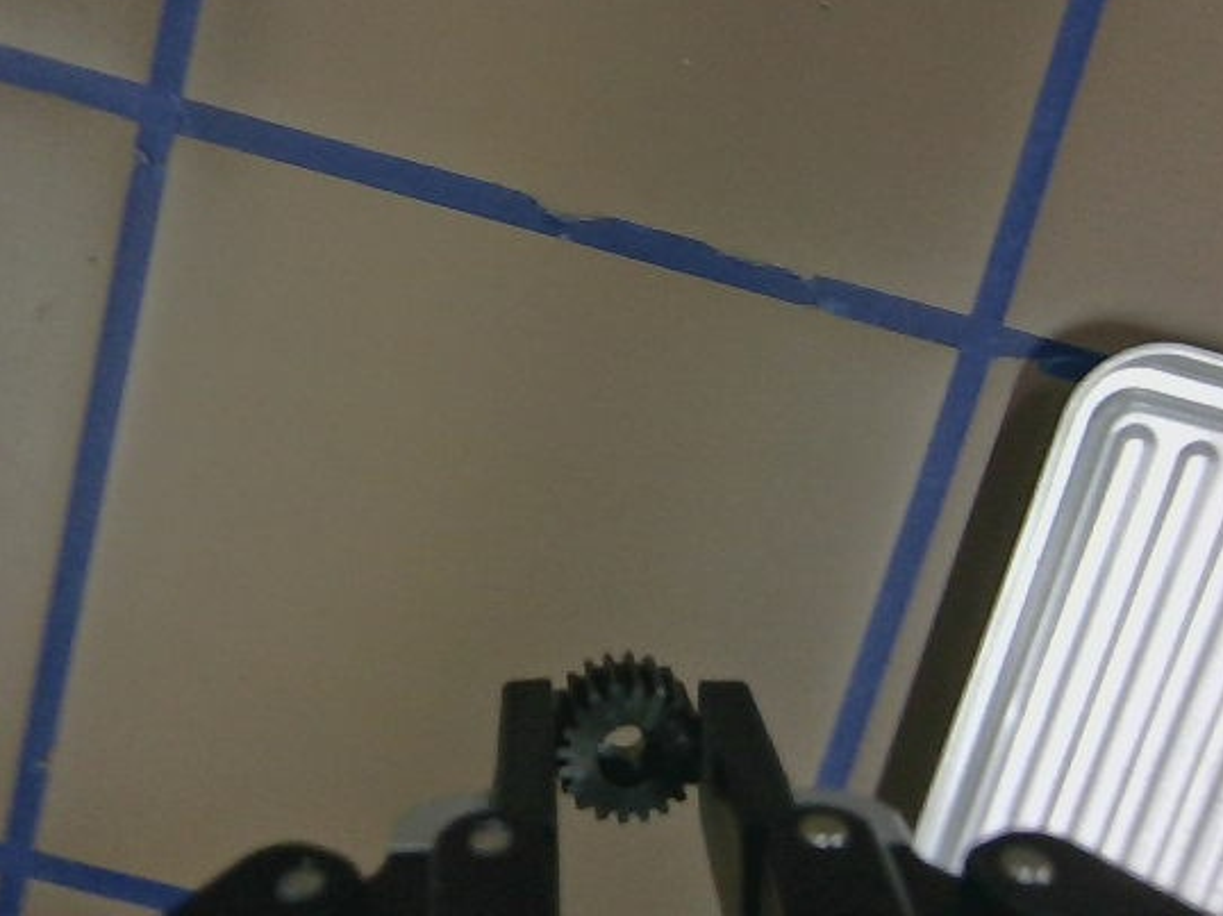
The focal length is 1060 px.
Looking at this photo, is the ribbed metal tray or the gear farther from where the picture was taken? Use a full sentence. Answer: Of the ribbed metal tray and the gear, the camera is farther from the ribbed metal tray.
How wide does the hand have to open to take the gear? (in meters) Use a full sentence. Answer: Edge to edge, the gear spans 0.018 m.
